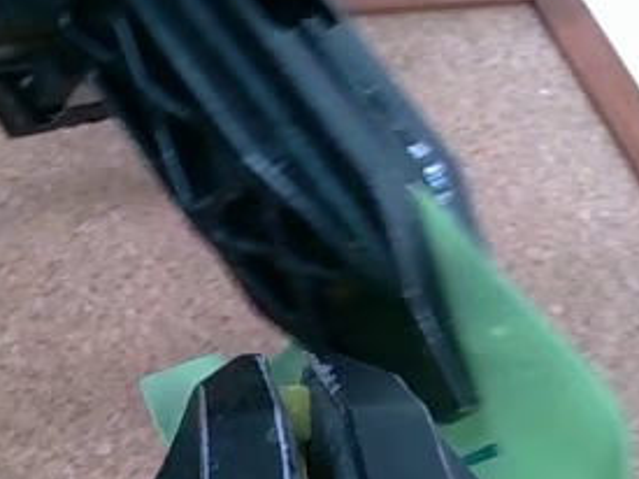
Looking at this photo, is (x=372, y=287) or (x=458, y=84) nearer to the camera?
(x=372, y=287)

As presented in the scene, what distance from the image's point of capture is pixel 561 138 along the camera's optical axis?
0.285 metres

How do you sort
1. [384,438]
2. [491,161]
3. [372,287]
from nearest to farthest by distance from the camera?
[384,438], [372,287], [491,161]

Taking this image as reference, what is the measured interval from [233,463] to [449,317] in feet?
0.164

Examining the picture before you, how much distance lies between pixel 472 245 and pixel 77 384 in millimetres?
111

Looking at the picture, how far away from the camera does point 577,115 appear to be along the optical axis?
0.294m

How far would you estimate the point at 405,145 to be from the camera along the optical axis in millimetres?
125

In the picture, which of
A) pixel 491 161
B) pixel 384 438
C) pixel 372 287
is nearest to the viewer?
pixel 384 438

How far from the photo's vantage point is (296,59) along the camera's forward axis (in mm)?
121

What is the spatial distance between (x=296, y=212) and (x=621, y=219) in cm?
17.8

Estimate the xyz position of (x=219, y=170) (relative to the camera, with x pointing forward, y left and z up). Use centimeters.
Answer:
(12.0, 1.3, 0.9)

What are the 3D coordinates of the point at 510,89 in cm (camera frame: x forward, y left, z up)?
(29.3, -5.6, 4.4)

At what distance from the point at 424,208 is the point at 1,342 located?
0.117 meters

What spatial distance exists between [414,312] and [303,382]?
0.023 meters

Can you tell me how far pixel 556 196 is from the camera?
0.885 feet

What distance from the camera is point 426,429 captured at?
0.078m

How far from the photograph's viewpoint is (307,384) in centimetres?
9.4

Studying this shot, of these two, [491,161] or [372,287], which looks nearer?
[372,287]

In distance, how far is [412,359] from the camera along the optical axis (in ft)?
0.382

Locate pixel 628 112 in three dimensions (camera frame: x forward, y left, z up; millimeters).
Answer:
(297, -92, 37)

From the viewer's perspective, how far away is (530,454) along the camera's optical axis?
0.114m

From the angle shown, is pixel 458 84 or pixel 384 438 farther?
pixel 458 84

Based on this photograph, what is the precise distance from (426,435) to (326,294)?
44mm
